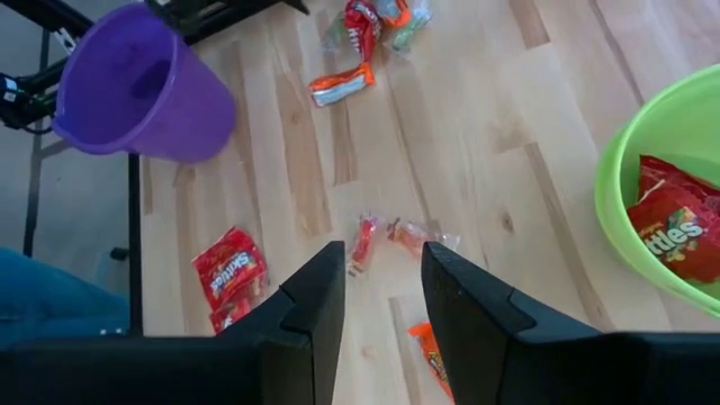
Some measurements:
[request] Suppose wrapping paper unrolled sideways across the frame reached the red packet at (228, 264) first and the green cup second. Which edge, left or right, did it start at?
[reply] Left
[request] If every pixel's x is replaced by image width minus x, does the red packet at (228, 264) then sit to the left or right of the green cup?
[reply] Right
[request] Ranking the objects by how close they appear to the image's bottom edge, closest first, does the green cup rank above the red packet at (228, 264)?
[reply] No
